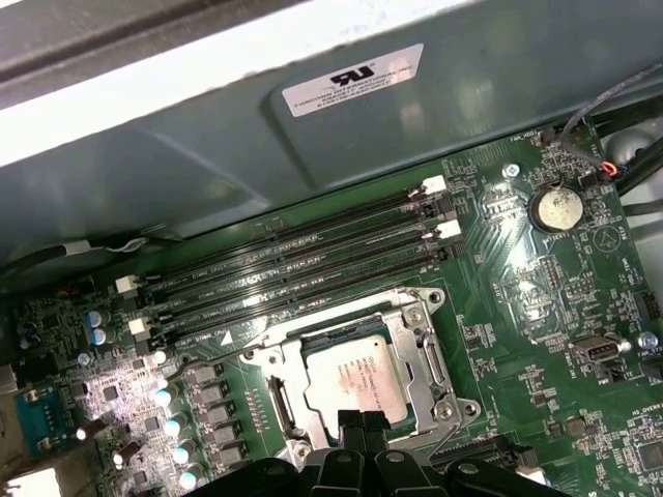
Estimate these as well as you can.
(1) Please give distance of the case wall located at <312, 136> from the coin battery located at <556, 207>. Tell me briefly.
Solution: Estimated: 13.0 cm.
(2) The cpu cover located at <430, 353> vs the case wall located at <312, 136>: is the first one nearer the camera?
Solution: No.
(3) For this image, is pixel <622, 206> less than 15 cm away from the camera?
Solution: No.
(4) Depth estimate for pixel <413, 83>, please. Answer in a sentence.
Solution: Pixel <413, 83> sits about 9.9 cm away.
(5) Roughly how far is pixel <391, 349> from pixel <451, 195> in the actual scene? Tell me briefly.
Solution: Straight line: 7.8 cm.
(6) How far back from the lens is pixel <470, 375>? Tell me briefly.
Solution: Approximately 19.4 cm.
